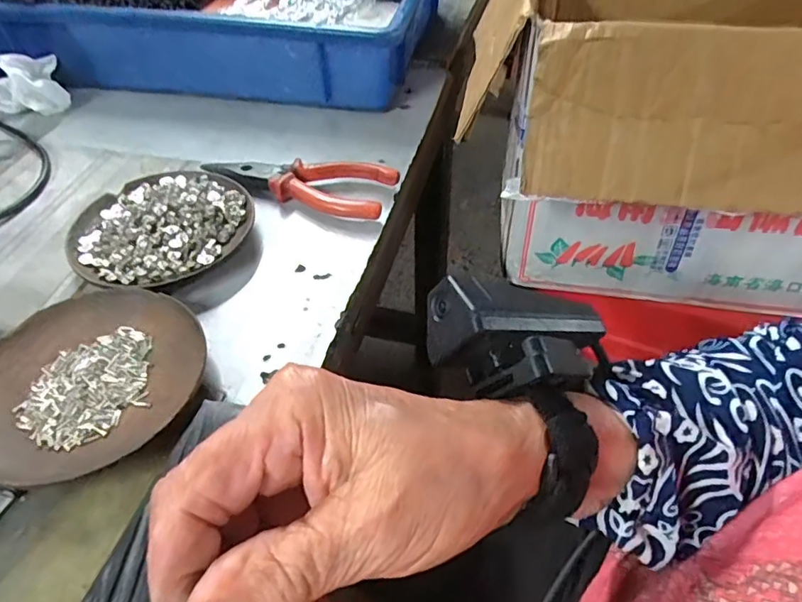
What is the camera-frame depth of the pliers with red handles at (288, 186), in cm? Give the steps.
Opposite edges: (201, 168), (398, 182)
Real size parallel to the image plane ≈ 14.4 cm
Size in pixels = √((398 − 201)² + (182 − 168)²) = 197 px
Focal length ≈ 550 px
Depth = focal length × real size / size in pixels = 550 × 14.4 / 197 = 40.2 cm
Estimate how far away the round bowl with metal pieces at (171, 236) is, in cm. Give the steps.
Opposite edges: (66, 258), (253, 202)
Real size parallel to the image plane ≈ 12.7 cm
Size in pixels = √((253 − 66)² + (258 − 202)²) = 195 px
Depth = focal length × real size / size in pixels = 550 × 12.7 / 195 = 35.8 cm
